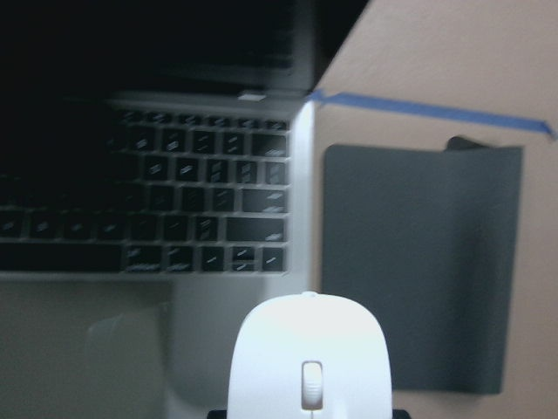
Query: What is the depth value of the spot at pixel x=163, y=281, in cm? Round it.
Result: Estimated at 25 cm.
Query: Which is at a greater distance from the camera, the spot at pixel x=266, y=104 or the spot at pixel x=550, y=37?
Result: The spot at pixel x=550, y=37 is further.
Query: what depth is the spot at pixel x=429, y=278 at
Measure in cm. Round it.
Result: The depth is 28 cm.
